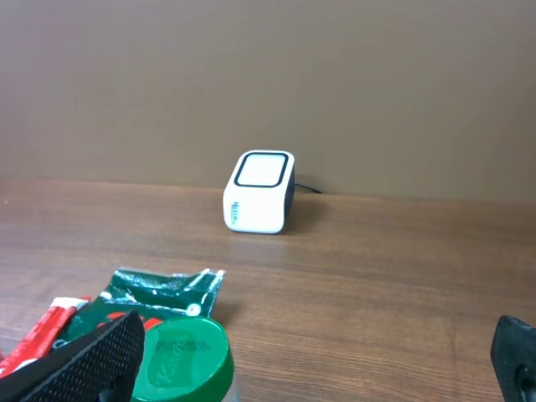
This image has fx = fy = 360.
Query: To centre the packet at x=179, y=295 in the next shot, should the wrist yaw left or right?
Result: Left.
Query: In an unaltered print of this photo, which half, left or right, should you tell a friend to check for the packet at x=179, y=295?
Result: Left.
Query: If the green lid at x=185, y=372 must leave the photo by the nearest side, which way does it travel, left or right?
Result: Left.
